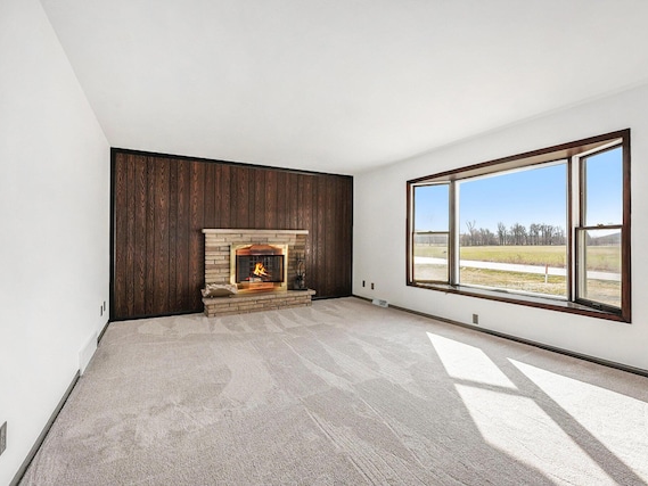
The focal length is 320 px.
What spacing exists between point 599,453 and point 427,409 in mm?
959

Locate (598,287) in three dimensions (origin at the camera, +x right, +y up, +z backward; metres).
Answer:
(2.89, -0.47, -3.27)

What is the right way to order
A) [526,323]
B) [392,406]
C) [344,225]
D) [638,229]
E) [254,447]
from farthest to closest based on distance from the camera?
[344,225] → [526,323] → [638,229] → [392,406] → [254,447]

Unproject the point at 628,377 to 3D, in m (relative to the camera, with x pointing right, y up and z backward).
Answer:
(2.65, -1.17, -2.70)

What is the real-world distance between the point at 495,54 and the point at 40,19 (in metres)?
2.91

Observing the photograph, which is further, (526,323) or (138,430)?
(526,323)

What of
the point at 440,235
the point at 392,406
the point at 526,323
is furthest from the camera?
the point at 440,235

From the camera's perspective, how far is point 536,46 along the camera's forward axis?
86.3 inches

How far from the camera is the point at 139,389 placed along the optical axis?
260 centimetres

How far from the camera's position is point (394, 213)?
5635mm

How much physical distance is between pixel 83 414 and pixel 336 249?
4892 mm

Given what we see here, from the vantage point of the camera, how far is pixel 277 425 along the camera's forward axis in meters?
2.09

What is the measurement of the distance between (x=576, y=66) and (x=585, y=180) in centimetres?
156

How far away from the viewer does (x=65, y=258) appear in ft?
8.18

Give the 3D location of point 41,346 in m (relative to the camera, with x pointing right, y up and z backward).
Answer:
(-1.68, -0.62, -1.98)

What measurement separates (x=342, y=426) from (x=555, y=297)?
3151 millimetres

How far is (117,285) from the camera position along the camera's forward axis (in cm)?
480

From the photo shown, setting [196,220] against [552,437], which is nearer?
[552,437]

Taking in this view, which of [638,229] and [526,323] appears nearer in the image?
[638,229]

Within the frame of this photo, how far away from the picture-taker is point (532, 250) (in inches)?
158

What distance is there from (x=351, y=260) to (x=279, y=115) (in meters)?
3.86

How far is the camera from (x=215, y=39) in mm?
2195

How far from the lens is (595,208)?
3.35 metres
